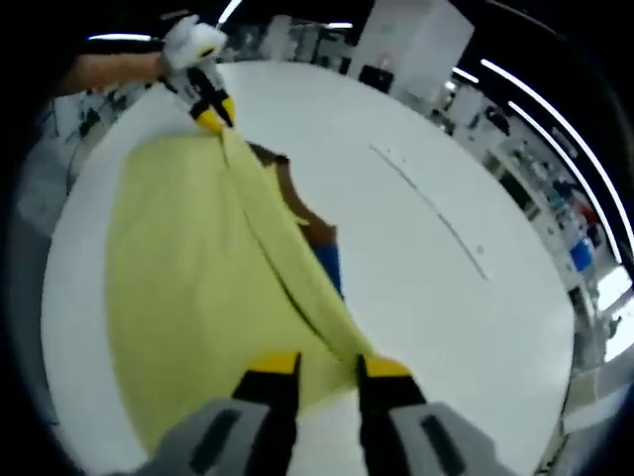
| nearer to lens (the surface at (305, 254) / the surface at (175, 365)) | The surface at (175, 365) |
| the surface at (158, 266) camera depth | 12.7 cm |
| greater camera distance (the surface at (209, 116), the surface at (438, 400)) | The surface at (209, 116) |
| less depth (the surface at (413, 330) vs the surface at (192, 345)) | The surface at (192, 345) |
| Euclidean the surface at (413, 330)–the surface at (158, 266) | 21.8 cm |
